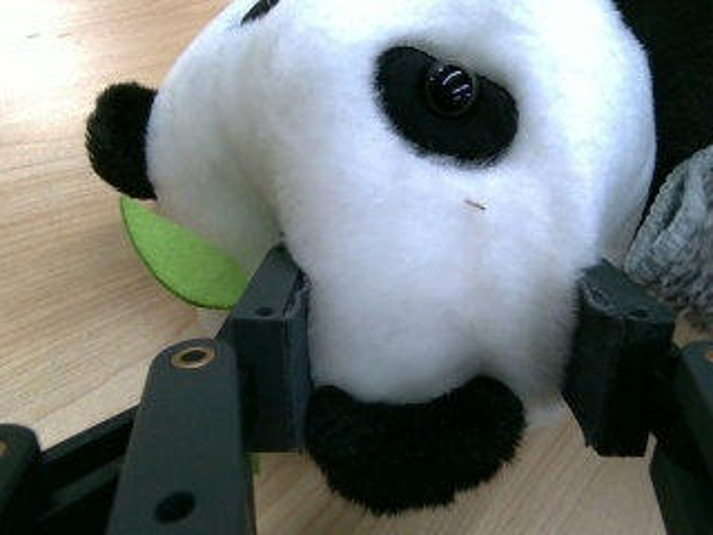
What's the length of the vector from the spot at (411, 422) to the green leaf seen at (179, 257)?
A: 15 millimetres
B: 7 millimetres
C: 31 millimetres
D: 68 millimetres

D

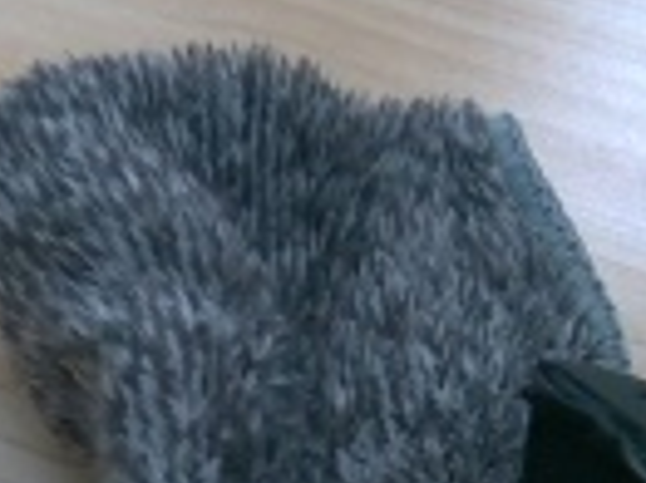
What's the length of the vector from the spot at (485, 86) to the spot at (66, 258)?
A: 559 millimetres
B: 290 millimetres
C: 1077 millimetres
D: 151 millimetres

D

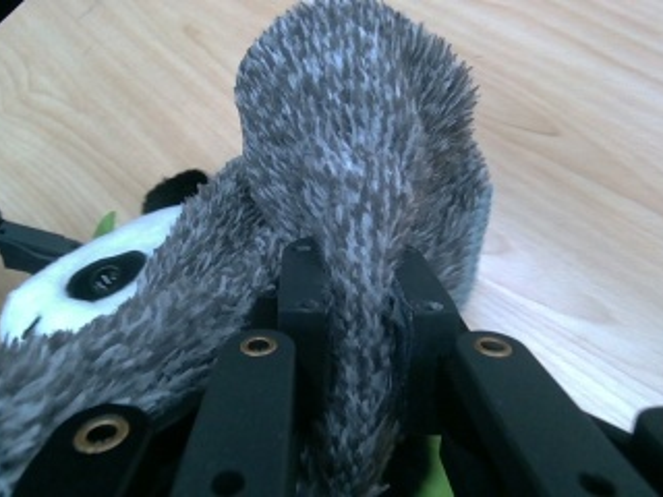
What's the length of the vector from the spot at (487, 133) to the spot at (392, 415)?
A: 186 millimetres
B: 88 millimetres

A

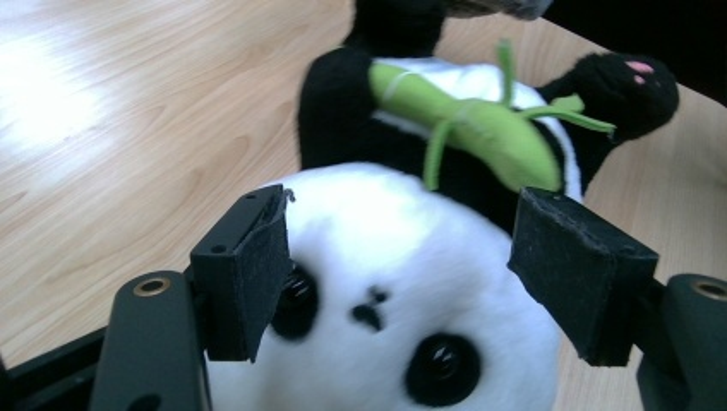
What's the length of the vector from the spot at (232, 197) to the spot at (54, 211)?
A: 97 millimetres
B: 142 millimetres

A

